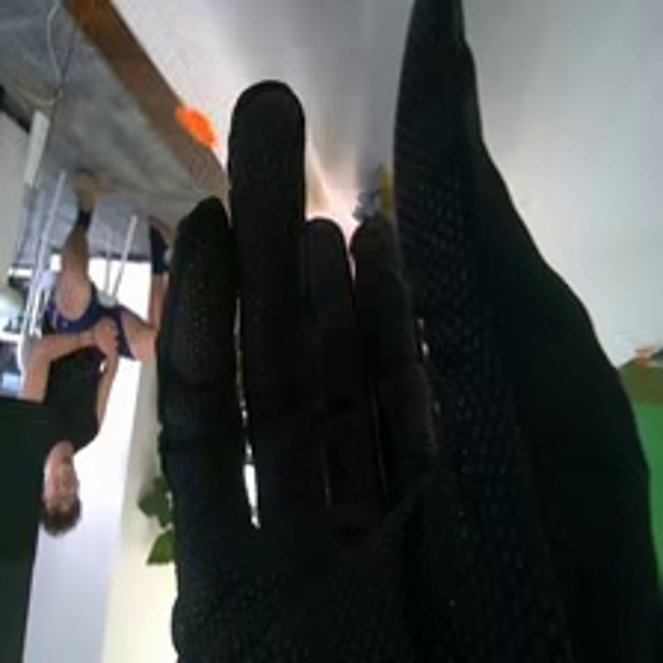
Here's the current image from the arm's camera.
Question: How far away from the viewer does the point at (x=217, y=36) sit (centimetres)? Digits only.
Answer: 12.9

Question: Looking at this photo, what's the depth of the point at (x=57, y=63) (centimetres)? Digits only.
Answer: 144.2

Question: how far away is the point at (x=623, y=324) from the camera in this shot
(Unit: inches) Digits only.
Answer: 10.2

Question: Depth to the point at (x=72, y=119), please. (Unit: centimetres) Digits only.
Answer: 167.0

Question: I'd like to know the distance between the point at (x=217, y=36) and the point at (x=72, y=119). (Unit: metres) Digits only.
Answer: 2.071

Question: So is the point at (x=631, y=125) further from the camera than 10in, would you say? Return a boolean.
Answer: False

